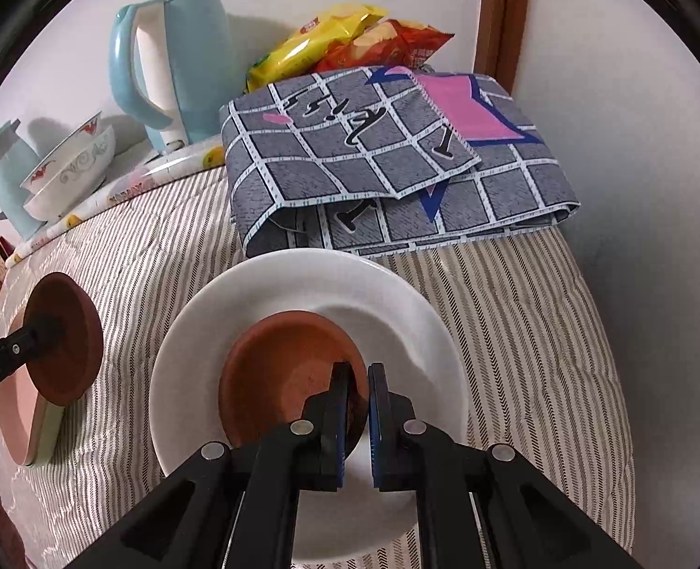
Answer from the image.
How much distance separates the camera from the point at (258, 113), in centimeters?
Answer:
About 19.8 centimeters from the camera.
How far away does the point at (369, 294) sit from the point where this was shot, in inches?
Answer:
The depth is 4.7 inches.
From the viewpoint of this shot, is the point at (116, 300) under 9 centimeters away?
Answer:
no
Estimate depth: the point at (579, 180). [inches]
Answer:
I'd say 10.3 inches.
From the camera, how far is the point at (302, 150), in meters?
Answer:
I'd estimate 0.180 meters.
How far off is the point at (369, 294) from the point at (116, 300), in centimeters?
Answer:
Approximately 22.2 centimeters.
